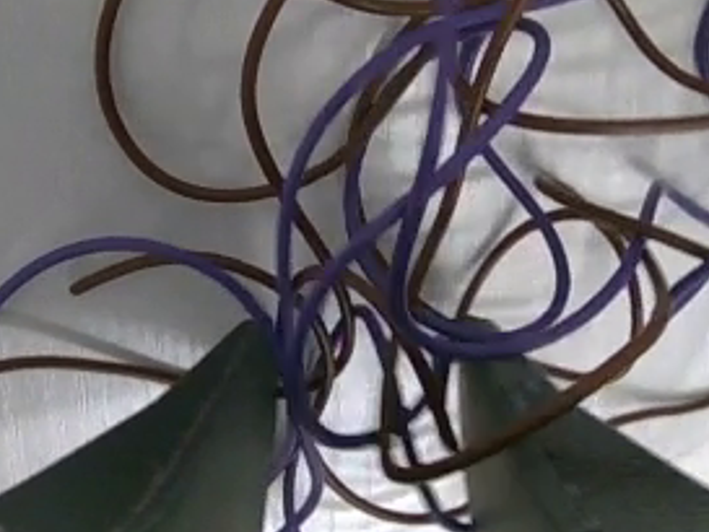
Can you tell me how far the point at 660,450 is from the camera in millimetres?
185

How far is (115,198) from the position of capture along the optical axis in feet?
0.440

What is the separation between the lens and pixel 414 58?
13.2 cm

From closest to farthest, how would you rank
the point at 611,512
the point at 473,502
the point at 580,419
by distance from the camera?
1. the point at 611,512
2. the point at 580,419
3. the point at 473,502

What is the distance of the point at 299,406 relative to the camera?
0.155m

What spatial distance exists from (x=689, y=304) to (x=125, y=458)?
11.0 cm

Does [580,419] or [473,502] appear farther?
[473,502]

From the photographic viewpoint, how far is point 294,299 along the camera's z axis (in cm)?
14.6

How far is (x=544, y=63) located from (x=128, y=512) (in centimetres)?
8.4

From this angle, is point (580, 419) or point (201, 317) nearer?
point (580, 419)

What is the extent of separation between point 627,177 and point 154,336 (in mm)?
75

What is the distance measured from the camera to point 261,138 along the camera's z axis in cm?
13.4

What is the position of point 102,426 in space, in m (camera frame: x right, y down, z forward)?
(-0.039, 0.024, 0.152)

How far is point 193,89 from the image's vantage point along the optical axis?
13.0cm

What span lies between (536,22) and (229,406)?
0.068m

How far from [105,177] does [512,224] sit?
0.060 metres

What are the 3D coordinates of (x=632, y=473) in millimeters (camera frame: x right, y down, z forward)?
(23, 18, 87)

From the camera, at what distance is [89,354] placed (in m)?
0.145

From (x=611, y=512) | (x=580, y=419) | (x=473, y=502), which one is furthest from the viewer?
(x=473, y=502)

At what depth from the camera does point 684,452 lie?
18.7 centimetres

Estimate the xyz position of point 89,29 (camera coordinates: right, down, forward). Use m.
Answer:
(-0.033, -0.029, 0.123)

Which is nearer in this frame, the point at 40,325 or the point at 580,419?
the point at 580,419
